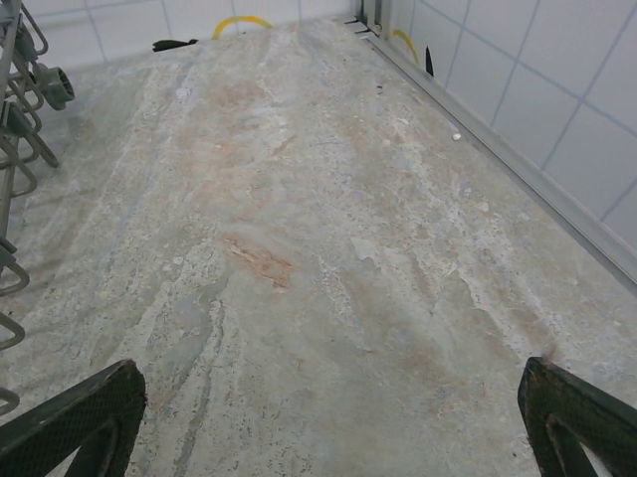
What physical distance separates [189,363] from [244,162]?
151 mm

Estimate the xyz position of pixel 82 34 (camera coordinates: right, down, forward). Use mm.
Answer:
(-249, -213, 399)

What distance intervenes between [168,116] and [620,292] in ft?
1.12

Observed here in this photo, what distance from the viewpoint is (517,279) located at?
0.22 meters

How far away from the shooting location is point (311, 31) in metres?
0.42

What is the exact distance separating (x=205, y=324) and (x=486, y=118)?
324 millimetres

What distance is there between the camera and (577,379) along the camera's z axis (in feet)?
0.25

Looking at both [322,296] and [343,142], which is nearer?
[322,296]

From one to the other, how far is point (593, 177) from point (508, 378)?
0.19m

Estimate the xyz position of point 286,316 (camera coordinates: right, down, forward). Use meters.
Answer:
(-0.019, 0.041, 0.208)

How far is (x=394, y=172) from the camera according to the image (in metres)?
0.28

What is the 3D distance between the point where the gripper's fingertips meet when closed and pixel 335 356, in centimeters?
10.2

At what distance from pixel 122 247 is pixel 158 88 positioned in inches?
7.30

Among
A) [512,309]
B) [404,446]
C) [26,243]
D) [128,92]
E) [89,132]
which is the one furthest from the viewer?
[128,92]

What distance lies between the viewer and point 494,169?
277mm

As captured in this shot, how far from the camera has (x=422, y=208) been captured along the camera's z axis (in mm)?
255

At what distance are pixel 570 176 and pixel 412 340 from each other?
210 millimetres

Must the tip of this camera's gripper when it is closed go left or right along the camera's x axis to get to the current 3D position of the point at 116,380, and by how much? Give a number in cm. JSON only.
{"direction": "left", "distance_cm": 4.7}

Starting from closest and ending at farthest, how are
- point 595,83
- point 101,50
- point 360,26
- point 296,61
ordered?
point 595,83
point 296,61
point 101,50
point 360,26

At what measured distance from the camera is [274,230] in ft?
0.81

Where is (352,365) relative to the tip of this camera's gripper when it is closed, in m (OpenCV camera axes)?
(0.013, 0.027, 0.096)

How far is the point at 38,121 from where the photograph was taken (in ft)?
1.02

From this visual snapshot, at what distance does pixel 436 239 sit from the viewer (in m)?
0.24

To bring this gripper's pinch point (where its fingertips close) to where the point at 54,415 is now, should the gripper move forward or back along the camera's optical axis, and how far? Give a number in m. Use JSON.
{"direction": "back", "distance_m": 0.029}

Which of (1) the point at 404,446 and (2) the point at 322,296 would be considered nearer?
(1) the point at 404,446

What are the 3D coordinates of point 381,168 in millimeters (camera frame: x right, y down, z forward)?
(43, -51, 279)

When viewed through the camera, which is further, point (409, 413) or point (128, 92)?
point (128, 92)
